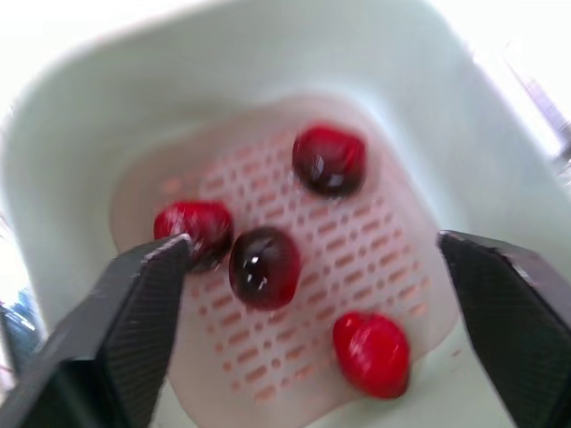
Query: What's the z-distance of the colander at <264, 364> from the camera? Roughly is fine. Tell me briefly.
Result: Looks like 6 in.
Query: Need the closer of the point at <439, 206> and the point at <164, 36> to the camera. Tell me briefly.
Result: The point at <164, 36> is closer.
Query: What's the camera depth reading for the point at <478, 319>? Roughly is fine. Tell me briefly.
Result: Maybe 3 in.
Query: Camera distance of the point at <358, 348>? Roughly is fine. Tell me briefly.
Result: It's about 5 in away.
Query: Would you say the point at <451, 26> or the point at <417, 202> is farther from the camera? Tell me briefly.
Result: The point at <417, 202> lies farther out.
